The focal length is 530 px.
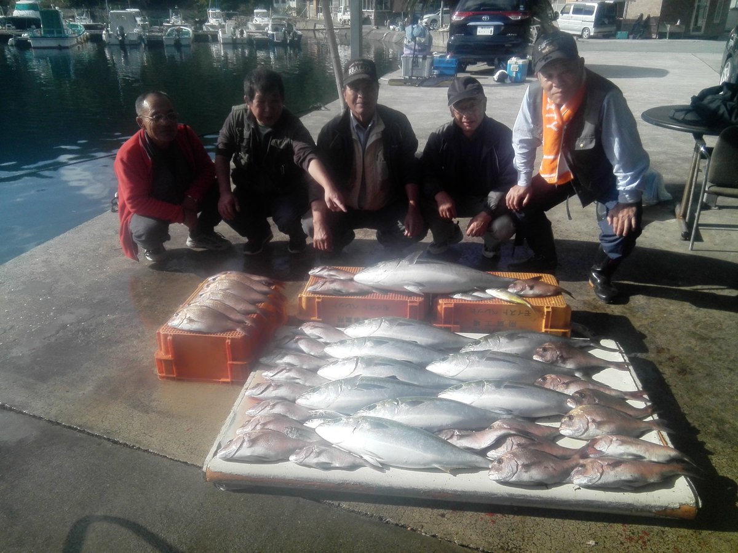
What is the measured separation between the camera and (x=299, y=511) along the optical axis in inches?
89.7

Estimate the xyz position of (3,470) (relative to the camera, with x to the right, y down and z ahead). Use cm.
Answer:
(-171, 91, 250)

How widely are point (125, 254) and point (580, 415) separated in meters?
3.86

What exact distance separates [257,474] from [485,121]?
315cm

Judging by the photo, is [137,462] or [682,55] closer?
[137,462]

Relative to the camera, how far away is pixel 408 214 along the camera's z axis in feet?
13.9

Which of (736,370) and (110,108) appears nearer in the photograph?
(736,370)

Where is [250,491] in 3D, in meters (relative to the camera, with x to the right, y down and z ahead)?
(-0.53, 0.96, 2.37)

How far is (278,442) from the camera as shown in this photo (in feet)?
7.73

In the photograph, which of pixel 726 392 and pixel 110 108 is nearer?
pixel 726 392

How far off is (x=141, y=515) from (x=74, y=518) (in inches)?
11.0

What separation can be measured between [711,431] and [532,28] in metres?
26.5

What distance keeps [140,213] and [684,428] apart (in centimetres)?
400

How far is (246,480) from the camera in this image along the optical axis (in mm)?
2289

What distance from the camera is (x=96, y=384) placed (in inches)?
123

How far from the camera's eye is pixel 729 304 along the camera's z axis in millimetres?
3809

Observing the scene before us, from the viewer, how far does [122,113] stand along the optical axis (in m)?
25.1

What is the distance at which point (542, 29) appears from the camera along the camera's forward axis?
61.9ft

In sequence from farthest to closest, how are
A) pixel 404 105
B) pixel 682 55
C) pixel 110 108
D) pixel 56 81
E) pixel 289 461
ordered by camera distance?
1. pixel 56 81
2. pixel 110 108
3. pixel 682 55
4. pixel 404 105
5. pixel 289 461

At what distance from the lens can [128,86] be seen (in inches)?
1385

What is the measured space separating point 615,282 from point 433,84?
38.5 feet

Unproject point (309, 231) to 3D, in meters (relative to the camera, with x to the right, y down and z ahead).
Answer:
(-0.50, -0.38, 4.45)

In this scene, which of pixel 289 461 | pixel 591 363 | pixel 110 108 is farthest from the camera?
pixel 110 108
